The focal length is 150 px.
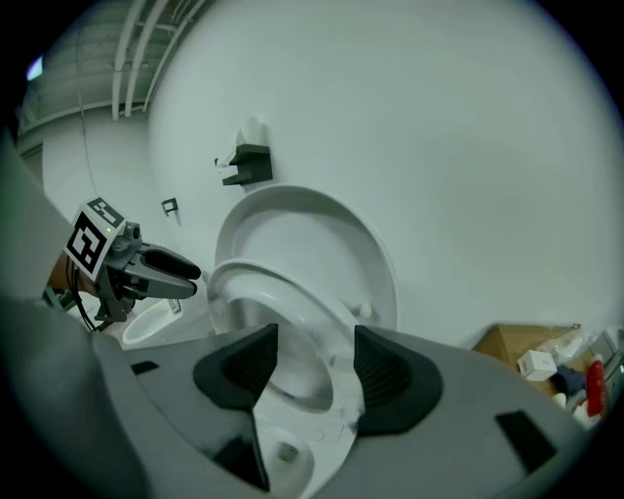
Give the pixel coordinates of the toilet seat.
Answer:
(256, 285)

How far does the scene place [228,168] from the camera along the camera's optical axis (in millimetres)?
484

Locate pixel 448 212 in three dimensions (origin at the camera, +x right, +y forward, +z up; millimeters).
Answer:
(288, 248, 90)

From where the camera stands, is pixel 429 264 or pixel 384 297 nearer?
pixel 384 297

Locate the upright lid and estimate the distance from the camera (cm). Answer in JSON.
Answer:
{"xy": [317, 233], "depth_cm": 21.1}

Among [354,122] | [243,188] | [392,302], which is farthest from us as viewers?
[243,188]

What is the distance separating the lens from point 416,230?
0.299 m

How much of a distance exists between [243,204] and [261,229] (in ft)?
0.175

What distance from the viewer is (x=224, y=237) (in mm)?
257

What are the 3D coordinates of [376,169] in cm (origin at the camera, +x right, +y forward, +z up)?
(13.6, 28.6, 18.9)

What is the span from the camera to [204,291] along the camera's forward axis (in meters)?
0.867

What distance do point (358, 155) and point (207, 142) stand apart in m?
0.675

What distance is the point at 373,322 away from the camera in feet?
0.677

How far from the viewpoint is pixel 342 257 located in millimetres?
204

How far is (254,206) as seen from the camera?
233 millimetres

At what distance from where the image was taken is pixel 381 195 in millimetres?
306

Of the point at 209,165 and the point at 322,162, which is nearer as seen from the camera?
the point at 322,162

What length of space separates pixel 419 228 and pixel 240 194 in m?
0.598

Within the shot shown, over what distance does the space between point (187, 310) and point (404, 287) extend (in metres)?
1.199
